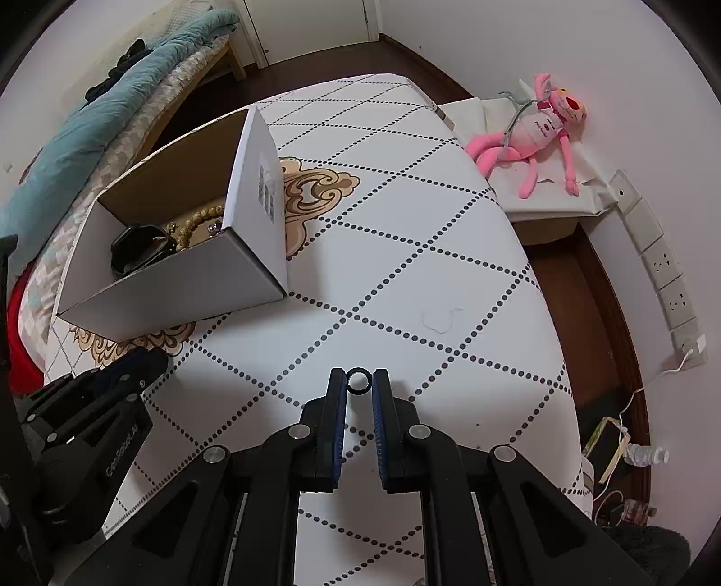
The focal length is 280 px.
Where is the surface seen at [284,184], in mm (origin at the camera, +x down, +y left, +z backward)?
(-99, 60, -206)

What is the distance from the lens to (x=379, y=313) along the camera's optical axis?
0.156m

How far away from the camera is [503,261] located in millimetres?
156

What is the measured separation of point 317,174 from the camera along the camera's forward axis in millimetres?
204

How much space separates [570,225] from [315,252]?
0.653 metres

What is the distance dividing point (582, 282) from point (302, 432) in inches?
31.79

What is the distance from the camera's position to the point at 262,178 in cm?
14.7

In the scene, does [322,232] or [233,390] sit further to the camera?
[322,232]

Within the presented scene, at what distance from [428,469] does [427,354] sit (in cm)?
8.6

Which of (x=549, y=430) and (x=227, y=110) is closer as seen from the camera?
(x=549, y=430)

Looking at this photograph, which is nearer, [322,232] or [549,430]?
[549,430]

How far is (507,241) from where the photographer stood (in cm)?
16.0

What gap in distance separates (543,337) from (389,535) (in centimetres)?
14.0

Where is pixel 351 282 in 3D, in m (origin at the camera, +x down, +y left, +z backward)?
(-0.014, 0.004, -0.165)

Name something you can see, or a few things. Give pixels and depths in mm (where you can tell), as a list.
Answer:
- pink plush toy (536,131): 445 mm
- teal blanket (112,117)
- box (180,288): 131 mm

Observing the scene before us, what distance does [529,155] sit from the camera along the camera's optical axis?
508mm

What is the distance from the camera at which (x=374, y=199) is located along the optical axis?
187 mm

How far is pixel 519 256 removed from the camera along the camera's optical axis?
0.156 metres
